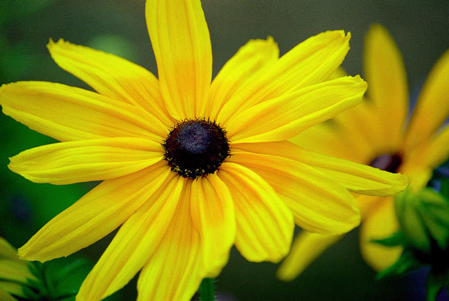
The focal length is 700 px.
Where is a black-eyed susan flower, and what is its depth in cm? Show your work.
Pixel: (381, 146)
Endpoints: (291, 278), (446, 52)
Size in the image = √((446 − 291)² + (278 − 52)²) = 274 px
Real size ≈ 8.1 cm
Distance from the camera = focal length × real size / size in the image = 700 × 8.1 / 274 = 20.7 cm
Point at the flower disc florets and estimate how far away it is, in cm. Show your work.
Pixel: (195, 148)
Endpoints: (164, 157), (227, 139)
Size in the image = √((227 − 164)² + (157 − 139)²) = 66 px
Real size ≈ 1.5 cm
Distance from the camera = focal length × real size / size in the image = 700 × 1.5 / 66 = 15.9 cm
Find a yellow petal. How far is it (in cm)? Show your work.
Pixel: (336, 167)
Endpoints: (231, 145), (404, 188)
Size in the image = √((404 − 231)² + (188 − 145)²) = 178 px
Real size ≈ 3.9 cm
Distance from the camera = focal length × real size / size in the image = 700 × 3.9 / 178 = 15.3 cm
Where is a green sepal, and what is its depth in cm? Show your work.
Pixel: (399, 266)
Endpoints: (375, 278), (415, 259)
Size in the image = √((415 − 375)² + (278 − 259)²) = 44 px
Real size ≈ 1.1 cm
Distance from the camera = focal length × real size / size in the image = 700 × 1.1 / 44 = 17.5 cm
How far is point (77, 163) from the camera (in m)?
0.148
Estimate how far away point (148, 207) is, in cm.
15.3
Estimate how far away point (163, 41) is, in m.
0.162
